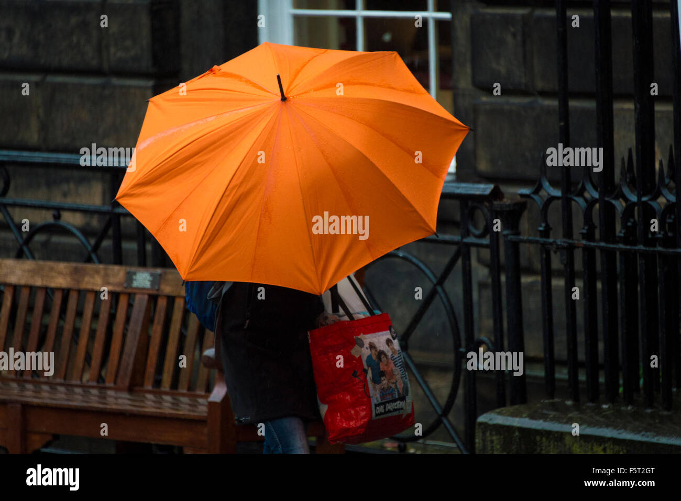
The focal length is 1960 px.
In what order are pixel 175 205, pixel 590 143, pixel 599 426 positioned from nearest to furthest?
pixel 175 205
pixel 599 426
pixel 590 143

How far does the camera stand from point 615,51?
38.8 ft

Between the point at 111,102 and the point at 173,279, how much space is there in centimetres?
492

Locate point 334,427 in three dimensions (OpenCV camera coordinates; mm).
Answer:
(-20, 631, 6992)

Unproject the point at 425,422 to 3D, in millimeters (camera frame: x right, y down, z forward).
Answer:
(572, 1164, 13266)

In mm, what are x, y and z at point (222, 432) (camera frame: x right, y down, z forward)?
(-538, 827, 8937)

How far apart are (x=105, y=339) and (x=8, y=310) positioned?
0.77m

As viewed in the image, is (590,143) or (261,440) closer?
(261,440)

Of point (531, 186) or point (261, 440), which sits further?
point (531, 186)

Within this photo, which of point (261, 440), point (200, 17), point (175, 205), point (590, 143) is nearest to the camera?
point (175, 205)

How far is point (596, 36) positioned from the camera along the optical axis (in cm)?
816

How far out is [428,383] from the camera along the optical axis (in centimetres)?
1356

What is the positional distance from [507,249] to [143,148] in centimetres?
258

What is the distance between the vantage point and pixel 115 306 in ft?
39.4

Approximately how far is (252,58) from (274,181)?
1.17m

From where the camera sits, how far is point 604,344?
27.9ft

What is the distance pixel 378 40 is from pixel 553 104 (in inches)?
90.1

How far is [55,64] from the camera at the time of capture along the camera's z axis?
50.1 feet

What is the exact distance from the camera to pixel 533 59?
12367 mm

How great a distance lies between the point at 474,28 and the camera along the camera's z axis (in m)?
12.7

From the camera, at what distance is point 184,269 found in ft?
21.0

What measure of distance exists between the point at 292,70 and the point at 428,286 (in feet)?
21.6

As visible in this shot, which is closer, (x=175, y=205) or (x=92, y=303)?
(x=175, y=205)
